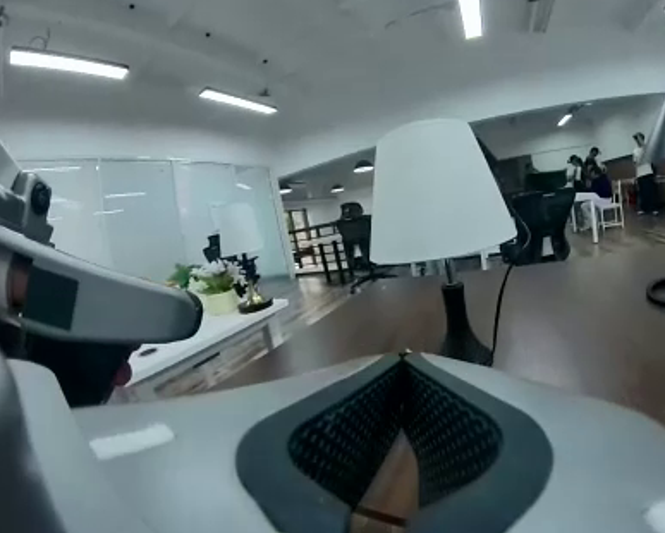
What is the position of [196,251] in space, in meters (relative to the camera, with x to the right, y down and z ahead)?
(-2.070, -0.180, 3.996)

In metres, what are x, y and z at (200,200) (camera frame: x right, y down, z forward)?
(-2.117, -0.972, 4.054)

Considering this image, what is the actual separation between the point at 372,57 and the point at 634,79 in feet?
13.010

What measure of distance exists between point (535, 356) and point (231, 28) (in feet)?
13.004

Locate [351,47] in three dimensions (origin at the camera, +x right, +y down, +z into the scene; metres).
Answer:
(0.075, -3.012, 2.928)

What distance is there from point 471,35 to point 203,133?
13.668 ft

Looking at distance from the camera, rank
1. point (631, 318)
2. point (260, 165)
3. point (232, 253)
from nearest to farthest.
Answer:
point (631, 318), point (232, 253), point (260, 165)

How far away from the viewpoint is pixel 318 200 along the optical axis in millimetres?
5370

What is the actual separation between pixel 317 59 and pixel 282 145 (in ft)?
6.576

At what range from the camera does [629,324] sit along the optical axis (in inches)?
9.57

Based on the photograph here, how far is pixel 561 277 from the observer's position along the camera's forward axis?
494mm

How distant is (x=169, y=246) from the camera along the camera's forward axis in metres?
3.685

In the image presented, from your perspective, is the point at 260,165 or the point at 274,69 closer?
the point at 274,69

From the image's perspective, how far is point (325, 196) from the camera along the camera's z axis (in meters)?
5.281

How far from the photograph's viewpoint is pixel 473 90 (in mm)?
2858

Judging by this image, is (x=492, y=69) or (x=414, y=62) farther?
(x=414, y=62)

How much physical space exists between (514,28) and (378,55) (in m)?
2.038

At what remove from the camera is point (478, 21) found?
1.551 metres

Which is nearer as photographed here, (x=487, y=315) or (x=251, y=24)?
(x=487, y=315)

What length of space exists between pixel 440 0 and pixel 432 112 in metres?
1.609

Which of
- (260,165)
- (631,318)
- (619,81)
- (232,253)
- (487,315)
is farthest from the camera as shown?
(260,165)

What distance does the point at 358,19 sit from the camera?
2403 mm

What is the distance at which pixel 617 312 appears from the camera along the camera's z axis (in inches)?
11.14
